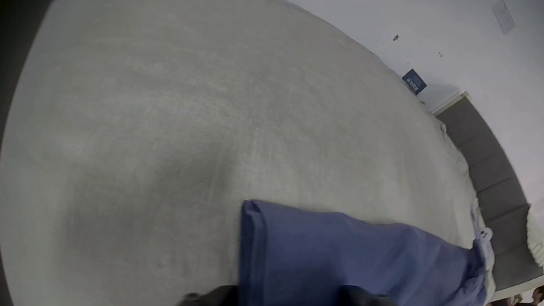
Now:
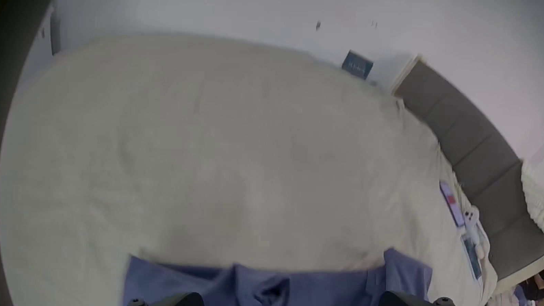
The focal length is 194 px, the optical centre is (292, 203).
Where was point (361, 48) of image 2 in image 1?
[421, 70]
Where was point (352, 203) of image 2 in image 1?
[442, 201]
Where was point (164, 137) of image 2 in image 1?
[343, 92]
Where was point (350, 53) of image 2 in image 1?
[412, 70]
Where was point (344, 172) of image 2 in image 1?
[435, 176]
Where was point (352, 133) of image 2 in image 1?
[431, 146]
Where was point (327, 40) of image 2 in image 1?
[397, 52]
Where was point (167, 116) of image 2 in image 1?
[333, 73]
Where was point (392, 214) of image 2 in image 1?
[455, 216]
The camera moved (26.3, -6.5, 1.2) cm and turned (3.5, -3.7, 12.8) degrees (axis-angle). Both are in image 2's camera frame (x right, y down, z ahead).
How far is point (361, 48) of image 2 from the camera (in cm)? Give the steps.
Match in image 1: (421, 70)
Lens distortion: too large to triangulate
Estimated depth ≈ 81.0 cm
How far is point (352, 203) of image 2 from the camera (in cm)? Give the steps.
Match in image 1: (442, 201)
Lens distortion: too large to triangulate
Estimated depth ≈ 33.6 cm
